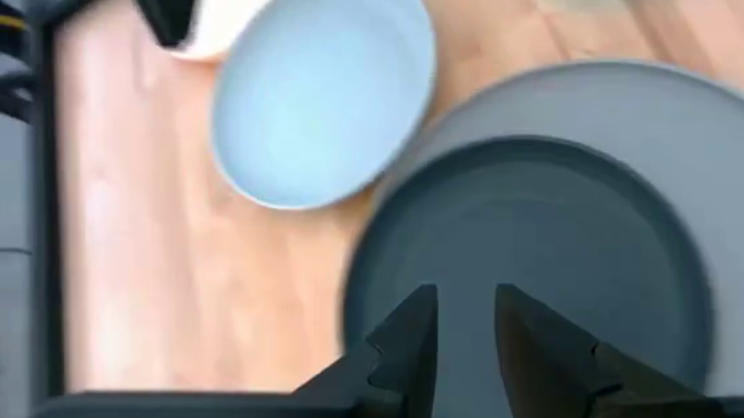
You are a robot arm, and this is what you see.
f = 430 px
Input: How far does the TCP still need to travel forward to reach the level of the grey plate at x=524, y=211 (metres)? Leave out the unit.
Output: 0.149
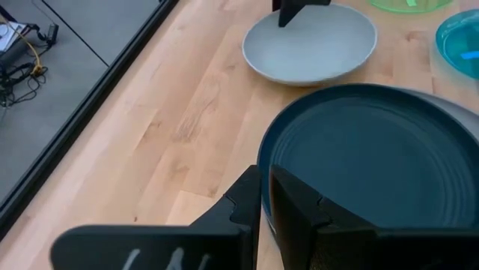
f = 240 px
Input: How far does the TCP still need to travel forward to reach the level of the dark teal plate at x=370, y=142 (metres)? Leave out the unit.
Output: 0.146
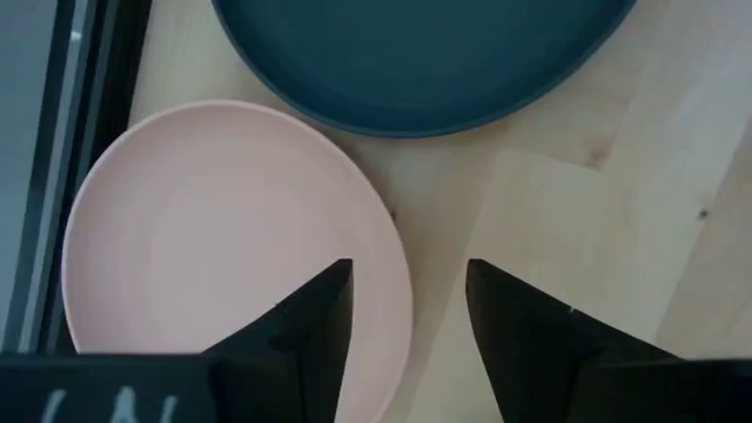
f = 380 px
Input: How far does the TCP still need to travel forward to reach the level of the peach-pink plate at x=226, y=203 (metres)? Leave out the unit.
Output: 0.104
